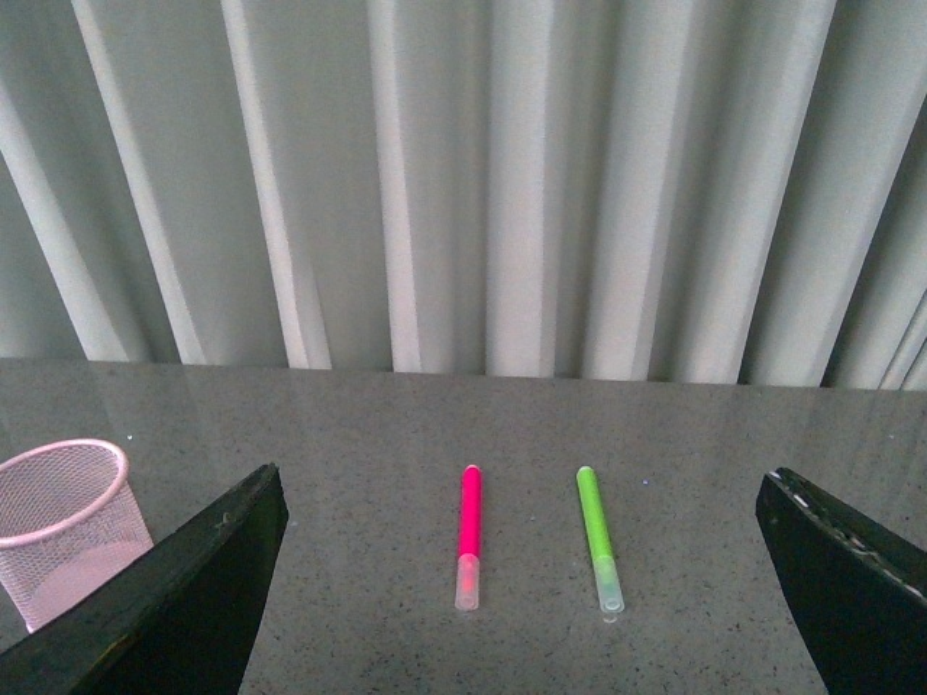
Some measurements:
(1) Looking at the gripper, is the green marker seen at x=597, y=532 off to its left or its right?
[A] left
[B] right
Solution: B
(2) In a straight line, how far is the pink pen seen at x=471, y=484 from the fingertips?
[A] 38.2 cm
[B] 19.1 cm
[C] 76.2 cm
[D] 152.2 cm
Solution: A
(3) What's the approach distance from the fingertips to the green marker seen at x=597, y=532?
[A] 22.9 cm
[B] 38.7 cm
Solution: A
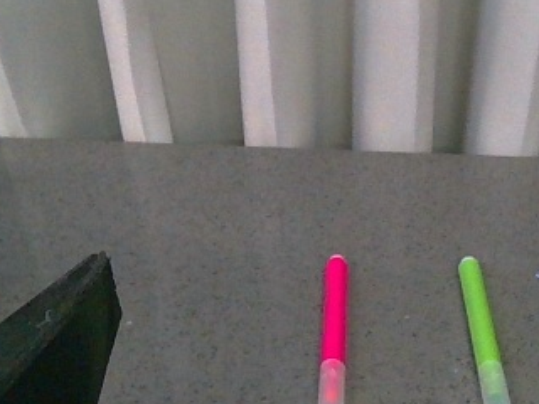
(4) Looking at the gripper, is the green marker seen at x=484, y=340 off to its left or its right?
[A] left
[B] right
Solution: B
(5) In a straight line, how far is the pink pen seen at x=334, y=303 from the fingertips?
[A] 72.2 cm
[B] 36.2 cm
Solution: B
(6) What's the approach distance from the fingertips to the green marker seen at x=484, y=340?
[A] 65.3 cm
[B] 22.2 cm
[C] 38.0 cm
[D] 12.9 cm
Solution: B
